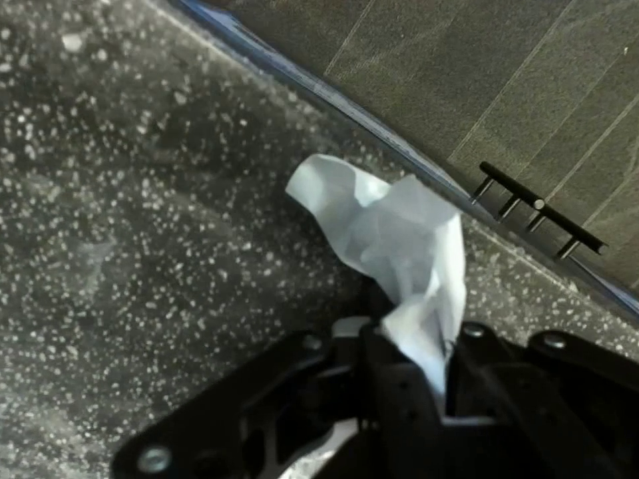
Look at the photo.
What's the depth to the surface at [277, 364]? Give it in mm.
112 mm.

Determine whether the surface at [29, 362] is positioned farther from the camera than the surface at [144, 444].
Yes.

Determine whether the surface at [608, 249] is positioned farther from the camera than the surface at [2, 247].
Yes.

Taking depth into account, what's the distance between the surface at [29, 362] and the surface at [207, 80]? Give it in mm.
126 mm.

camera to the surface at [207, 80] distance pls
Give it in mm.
144 mm.

